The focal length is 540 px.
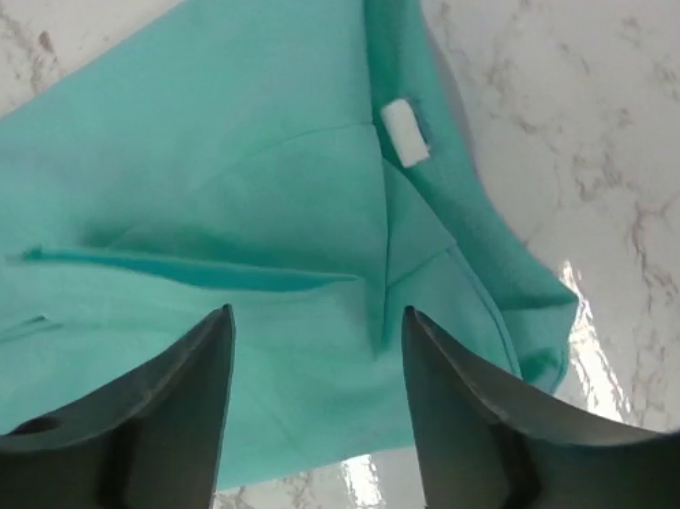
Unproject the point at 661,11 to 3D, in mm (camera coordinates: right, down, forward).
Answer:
(118, -89, 196)

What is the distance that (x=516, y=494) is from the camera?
65mm

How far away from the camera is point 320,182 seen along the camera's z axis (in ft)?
0.722

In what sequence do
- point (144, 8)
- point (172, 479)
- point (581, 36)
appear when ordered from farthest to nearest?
1. point (144, 8)
2. point (581, 36)
3. point (172, 479)

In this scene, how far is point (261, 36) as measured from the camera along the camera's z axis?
0.231 meters

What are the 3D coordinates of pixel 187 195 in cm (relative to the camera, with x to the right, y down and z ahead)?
(-7.1, -2.7, 24.6)

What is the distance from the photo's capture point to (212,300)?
0.731ft

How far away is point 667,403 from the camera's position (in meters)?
0.202

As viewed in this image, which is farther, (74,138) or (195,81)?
(74,138)

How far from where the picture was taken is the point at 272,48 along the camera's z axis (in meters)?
0.228

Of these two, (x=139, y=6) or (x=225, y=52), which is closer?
(x=225, y=52)

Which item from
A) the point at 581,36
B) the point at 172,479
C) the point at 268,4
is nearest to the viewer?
the point at 172,479

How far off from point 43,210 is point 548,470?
0.288 m

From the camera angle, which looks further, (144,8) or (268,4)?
(144,8)

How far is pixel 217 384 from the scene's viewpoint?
0.128m

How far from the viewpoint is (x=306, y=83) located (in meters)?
0.221

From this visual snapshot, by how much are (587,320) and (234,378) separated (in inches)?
5.91

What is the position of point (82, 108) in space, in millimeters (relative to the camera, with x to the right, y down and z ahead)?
(-135, -77, 273)

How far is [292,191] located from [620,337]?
14.1 centimetres

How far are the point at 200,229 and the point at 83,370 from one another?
0.105 meters

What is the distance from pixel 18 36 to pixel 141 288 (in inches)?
7.01

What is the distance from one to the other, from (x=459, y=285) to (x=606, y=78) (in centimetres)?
9.6

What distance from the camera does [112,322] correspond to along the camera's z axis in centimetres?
25.7
